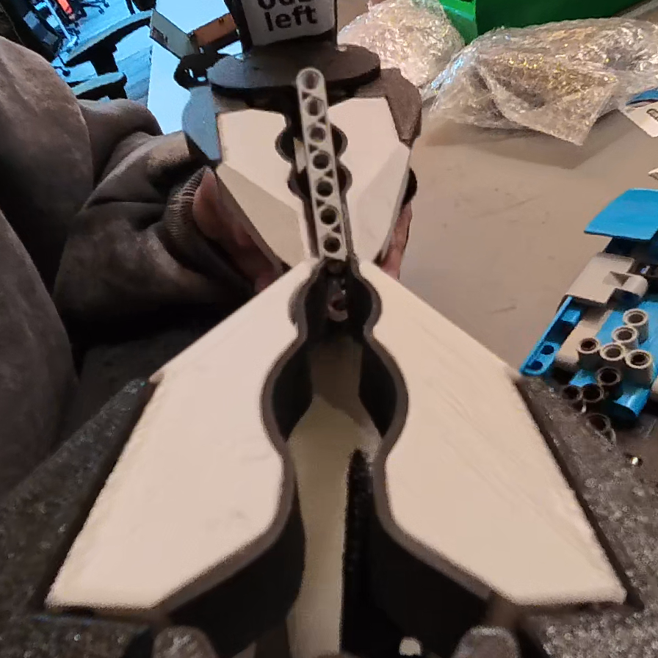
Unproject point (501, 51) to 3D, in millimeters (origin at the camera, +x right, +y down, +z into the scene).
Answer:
(113, -181, 379)

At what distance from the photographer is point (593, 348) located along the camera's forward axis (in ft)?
0.631

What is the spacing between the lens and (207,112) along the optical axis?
22.7cm

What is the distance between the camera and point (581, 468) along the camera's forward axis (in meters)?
0.078

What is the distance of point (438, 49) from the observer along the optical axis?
1.533ft

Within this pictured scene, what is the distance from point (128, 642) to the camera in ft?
0.199

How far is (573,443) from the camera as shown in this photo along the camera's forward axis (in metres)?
0.082

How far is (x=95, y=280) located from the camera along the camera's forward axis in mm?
347

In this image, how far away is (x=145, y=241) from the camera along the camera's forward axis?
0.337m

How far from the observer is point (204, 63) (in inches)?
28.88
